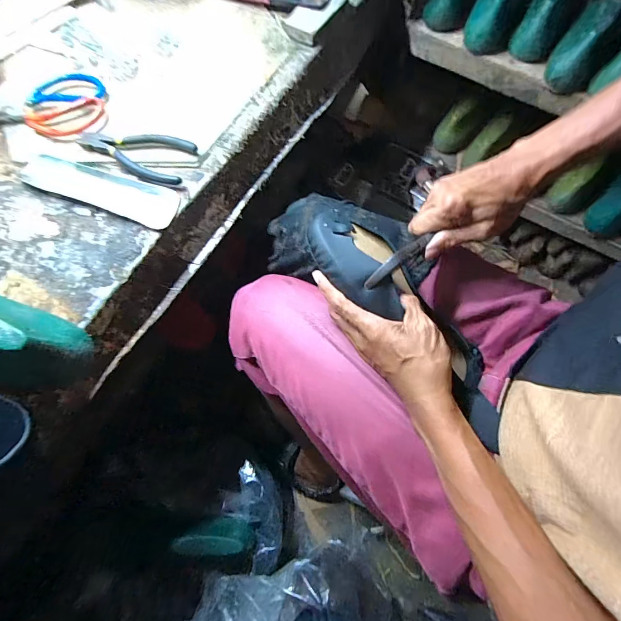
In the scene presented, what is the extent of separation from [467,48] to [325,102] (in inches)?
12.32

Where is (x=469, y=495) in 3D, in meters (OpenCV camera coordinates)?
(0.134, 0.156, 0.303)

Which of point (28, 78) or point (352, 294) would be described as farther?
point (28, 78)

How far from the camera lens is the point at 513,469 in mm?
323

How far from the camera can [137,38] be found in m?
0.52

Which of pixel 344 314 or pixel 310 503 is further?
pixel 310 503

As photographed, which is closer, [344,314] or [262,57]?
[344,314]

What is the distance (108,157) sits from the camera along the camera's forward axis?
1.481ft

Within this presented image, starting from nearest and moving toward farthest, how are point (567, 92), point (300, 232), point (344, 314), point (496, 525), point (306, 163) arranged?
point (496, 525)
point (344, 314)
point (300, 232)
point (567, 92)
point (306, 163)

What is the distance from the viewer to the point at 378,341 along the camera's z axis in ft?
1.22

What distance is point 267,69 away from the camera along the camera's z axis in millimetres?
507

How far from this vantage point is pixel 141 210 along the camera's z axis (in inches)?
16.52

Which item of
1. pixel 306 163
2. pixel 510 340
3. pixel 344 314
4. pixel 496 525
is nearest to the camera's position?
pixel 496 525

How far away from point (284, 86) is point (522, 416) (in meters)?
0.49

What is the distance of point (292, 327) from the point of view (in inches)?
17.17

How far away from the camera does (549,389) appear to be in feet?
1.01

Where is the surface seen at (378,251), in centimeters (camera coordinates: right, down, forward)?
(8.1, -7.0, 42.8)

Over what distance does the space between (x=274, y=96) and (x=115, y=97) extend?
0.22 meters

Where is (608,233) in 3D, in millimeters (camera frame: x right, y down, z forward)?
(678, -176, 818)

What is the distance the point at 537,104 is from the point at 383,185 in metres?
0.33

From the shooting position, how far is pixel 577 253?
3.068ft

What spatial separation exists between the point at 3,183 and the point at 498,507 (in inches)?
25.17

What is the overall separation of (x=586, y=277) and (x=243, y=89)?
98.0 cm
